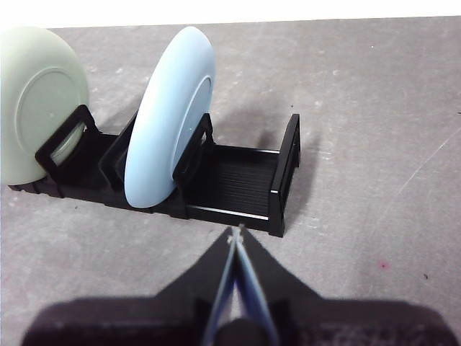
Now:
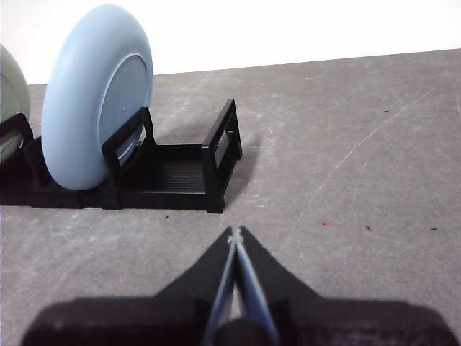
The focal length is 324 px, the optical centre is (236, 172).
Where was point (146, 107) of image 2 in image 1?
[207, 113]
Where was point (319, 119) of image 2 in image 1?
[384, 117]
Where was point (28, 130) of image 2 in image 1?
[90, 119]
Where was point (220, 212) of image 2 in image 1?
[281, 236]
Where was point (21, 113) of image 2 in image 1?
[83, 104]
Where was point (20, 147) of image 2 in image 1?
[83, 133]
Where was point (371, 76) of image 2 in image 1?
[447, 53]
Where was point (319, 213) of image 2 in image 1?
[379, 250]
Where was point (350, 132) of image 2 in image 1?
[417, 142]
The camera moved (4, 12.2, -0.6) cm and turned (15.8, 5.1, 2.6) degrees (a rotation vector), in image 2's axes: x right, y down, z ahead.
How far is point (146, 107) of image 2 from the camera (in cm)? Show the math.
Same point in image 1: (207, 113)
Lens distortion: small
Corrected for the turn = (207, 113) rotated by (-15.8, -5.1, -2.6) degrees = (177, 205)
Parallax in y = 205 - 107 = 98 px
Pixels from centre = 205 - 172 = 33 px
Depth = (focal length · move down - pixels from centre · move ahead) / parallax = (324 · 12.2 - 33 · (-0.6)) / 98 = (3952.8 - (-19.8)) / 98 = 3972.6 / 98 = 40.5 cm
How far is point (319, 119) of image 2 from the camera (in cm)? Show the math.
Same point in image 1: (384, 117)
Lens distortion: small
Corrected for the turn = (384, 117) rotated by (-15.8, -5.1, -2.6) degrees = (348, 202)
Parallax in y = 202 - 119 = 83 px
Pixels from centre = 202 - 172 = 30 px
Depth = (focal length · move down - pixels from centre · move ahead) / parallax = (324 · 12.2 - 30 · (-0.6)) / 83 = (3952.8 - (-18)) / 83 = 3970.8 / 83 = 47.8 cm
